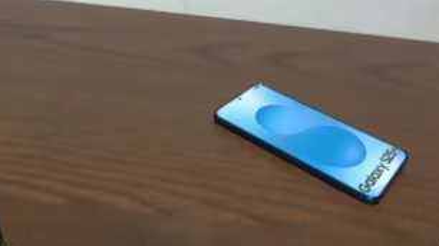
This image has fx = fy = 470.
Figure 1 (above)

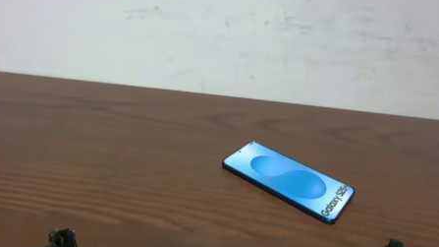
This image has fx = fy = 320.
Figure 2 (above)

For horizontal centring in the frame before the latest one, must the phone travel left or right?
left
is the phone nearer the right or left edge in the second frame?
right
